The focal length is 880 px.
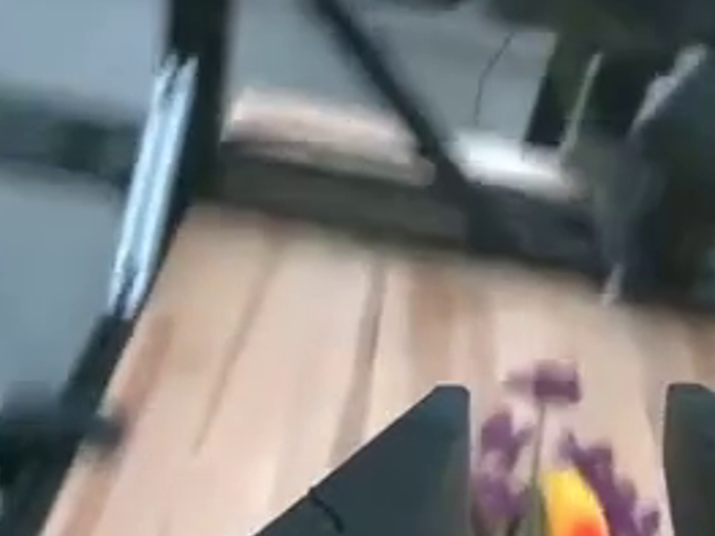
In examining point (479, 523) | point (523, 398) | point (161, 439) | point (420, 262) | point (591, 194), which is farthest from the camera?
point (591, 194)

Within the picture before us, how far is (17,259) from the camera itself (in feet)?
5.992

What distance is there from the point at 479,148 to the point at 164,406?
389mm

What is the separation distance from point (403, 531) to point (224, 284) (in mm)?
527

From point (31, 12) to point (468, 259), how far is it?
2.330 m

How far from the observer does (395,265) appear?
63.0 centimetres

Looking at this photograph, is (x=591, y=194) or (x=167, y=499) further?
(x=591, y=194)

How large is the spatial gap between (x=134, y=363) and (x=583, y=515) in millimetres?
266

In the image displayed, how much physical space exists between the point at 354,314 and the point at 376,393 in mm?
70

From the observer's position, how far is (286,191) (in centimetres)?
65.6

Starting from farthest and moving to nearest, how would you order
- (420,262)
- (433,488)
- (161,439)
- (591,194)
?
(591,194)
(420,262)
(161,439)
(433,488)

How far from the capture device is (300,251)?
2.061ft

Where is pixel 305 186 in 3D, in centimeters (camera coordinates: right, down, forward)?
(-3.5, -6.0, 66.3)

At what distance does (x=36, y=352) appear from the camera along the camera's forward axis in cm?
163.8

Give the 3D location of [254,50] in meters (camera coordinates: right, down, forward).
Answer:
(-0.294, -0.641, 2.669)

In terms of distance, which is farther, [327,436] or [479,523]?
[327,436]

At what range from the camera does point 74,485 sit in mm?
455

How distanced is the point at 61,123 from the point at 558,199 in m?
0.381

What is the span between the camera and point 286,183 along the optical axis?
2.172 ft

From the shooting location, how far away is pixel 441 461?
0.270 feet

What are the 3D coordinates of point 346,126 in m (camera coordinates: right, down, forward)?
(-0.006, -0.118, 0.747)

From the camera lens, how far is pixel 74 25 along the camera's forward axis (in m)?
2.621

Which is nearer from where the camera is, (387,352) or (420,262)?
(387,352)
